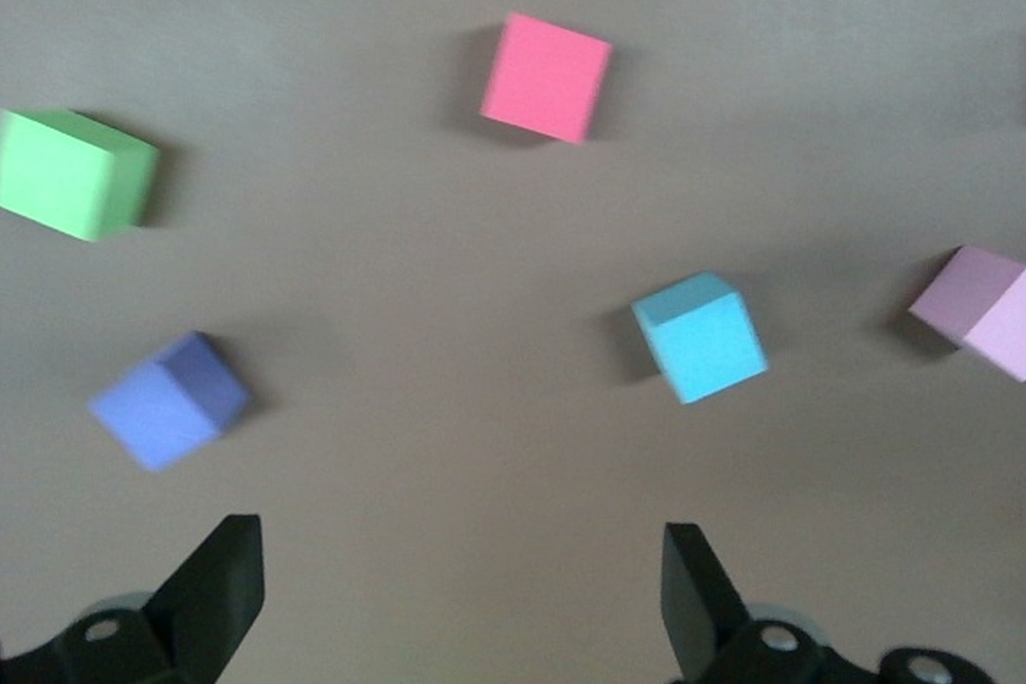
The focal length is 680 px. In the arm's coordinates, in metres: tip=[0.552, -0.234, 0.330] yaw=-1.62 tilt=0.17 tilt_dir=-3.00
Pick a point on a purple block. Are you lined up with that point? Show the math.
Purple block: at (169, 401)
Where the gripper would land: (476, 266)
Offset right in the image ≈ -0.204 m
Offset up in the image ≈ -0.072 m
Image right, in the arm's axes = (cos(yaw), sin(yaw)) = (cos(-1.62), sin(-1.62)) = (-0.049, -0.999)
Image up, in the arm's axes = (-sin(yaw), cos(yaw)) = (0.999, -0.049)
Move = offset right × image right + offset up × image up = -0.204 × (-0.049, -0.999) + (-0.072) × (0.999, -0.049) = (-0.062, 0.207) m
Target = tip + move = (0.552, -0.234) + (-0.062, 0.207) = (0.490, -0.027) m
Length of the move = √((-0.062)² + 0.207²) = 0.216 m
Lined up (within 0.02 m)? 0.216 ≥ 0.02, so no
